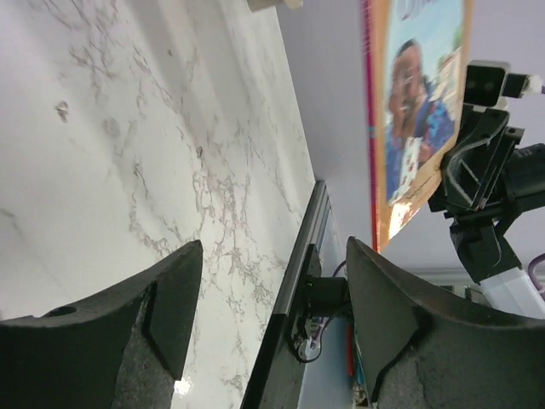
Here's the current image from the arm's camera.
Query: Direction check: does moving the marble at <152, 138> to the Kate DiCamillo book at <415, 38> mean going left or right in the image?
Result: right
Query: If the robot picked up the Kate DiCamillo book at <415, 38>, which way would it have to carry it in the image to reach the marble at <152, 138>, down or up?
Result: down
